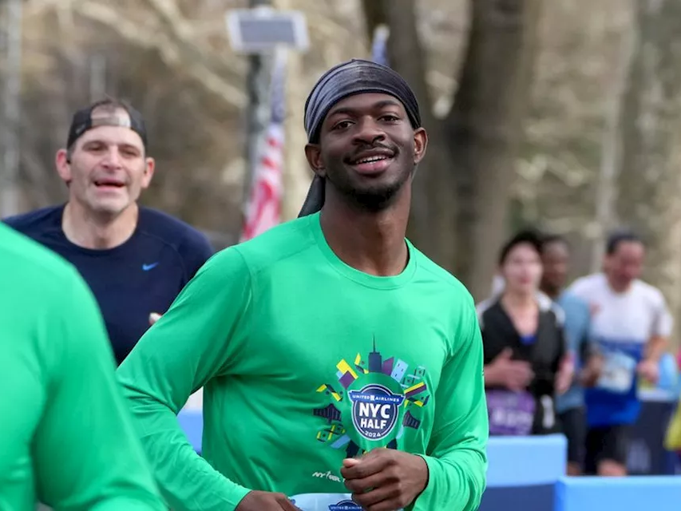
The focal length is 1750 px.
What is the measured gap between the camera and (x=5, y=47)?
31.0 m

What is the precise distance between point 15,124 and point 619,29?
13.4m

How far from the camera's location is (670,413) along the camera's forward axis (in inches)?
528

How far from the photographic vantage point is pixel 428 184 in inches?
532

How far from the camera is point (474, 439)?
13.6 feet

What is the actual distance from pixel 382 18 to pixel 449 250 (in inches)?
77.5

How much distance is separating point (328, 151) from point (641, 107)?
1773 cm

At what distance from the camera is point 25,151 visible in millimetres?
38761

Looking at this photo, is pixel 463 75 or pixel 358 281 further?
pixel 463 75

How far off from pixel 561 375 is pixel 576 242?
33.6 metres

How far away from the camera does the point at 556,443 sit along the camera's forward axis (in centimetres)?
669

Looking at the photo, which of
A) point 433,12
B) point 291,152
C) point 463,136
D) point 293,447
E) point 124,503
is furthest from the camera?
point 433,12

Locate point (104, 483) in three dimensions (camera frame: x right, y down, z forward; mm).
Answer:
(-345, 333, 2561)

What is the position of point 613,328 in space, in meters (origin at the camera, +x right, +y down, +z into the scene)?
(1.65, 0.44, 10.62)

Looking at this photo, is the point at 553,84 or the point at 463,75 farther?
the point at 553,84

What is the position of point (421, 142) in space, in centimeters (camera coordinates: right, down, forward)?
(20, -27, 427)

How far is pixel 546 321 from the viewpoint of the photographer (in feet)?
29.2

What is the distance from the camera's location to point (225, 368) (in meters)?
4.04

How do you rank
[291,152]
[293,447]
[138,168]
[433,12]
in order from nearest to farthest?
1. [293,447]
2. [138,168]
3. [291,152]
4. [433,12]

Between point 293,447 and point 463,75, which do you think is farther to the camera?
point 463,75

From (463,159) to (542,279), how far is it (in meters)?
3.45

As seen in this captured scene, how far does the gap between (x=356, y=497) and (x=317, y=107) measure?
97cm

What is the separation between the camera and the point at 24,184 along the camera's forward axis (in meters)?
39.4
